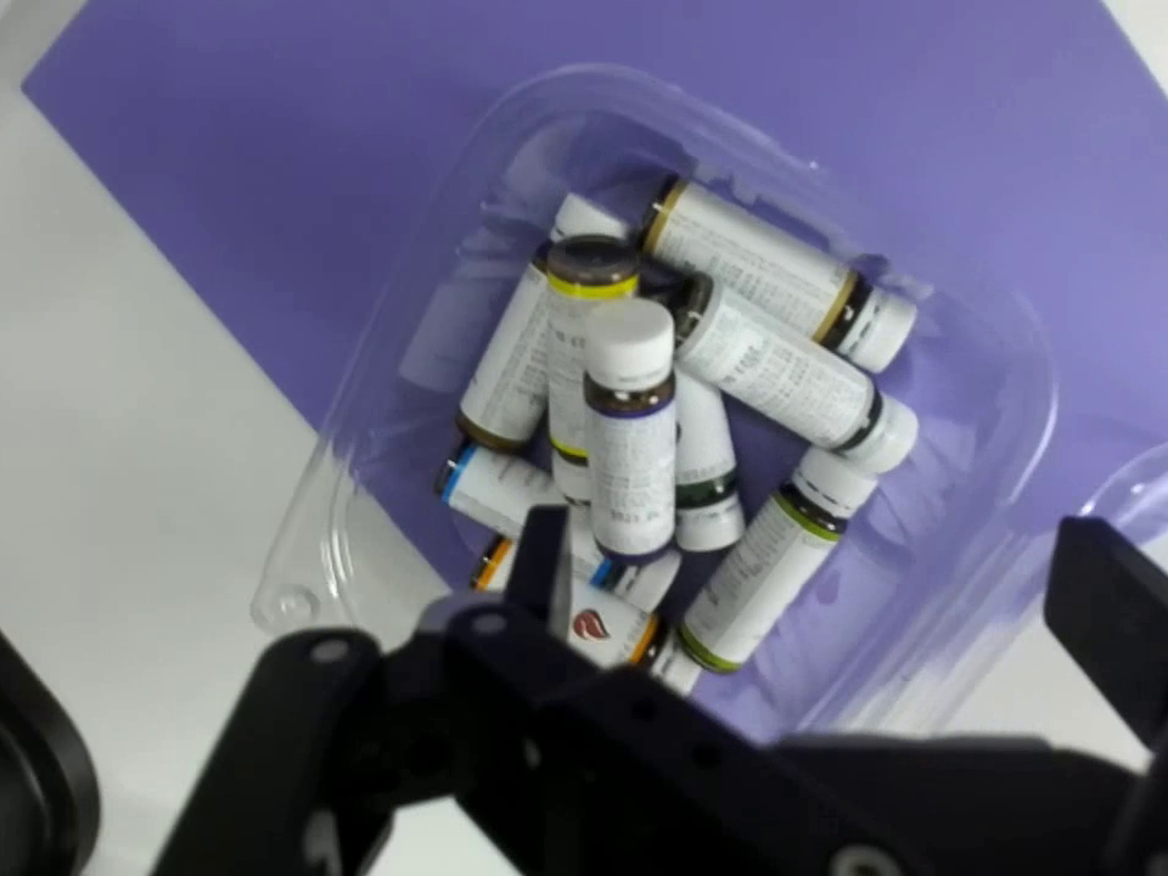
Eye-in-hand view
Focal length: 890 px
* **measured distance the white-capped vial located at (x=500, y=411) to the small bottle located at (x=629, y=330):** 66 mm.
* **the white-capped vial located at (x=500, y=411) camera depth:** 266 mm.
* **required jaw opening for the small bottle located at (x=629, y=330):** 23 mm.
